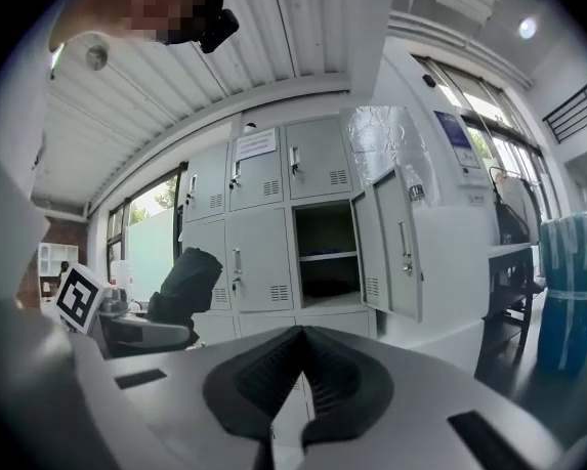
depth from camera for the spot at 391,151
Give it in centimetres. 63.3 centimetres.
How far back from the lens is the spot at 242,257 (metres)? 0.637 metres.
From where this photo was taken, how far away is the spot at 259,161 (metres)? 0.701 metres.
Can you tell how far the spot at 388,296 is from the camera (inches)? 15.1 inches.
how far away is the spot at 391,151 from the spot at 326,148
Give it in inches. 13.2 inches.
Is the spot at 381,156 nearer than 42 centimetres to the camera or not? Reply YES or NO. NO.
